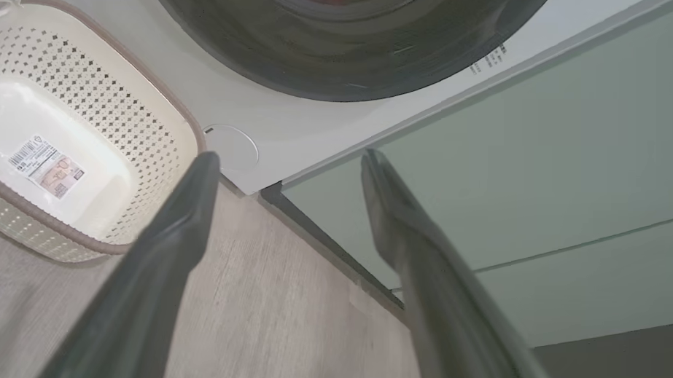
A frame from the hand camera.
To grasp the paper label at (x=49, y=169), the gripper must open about 55 mm.
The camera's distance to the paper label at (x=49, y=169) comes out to 501 mm.
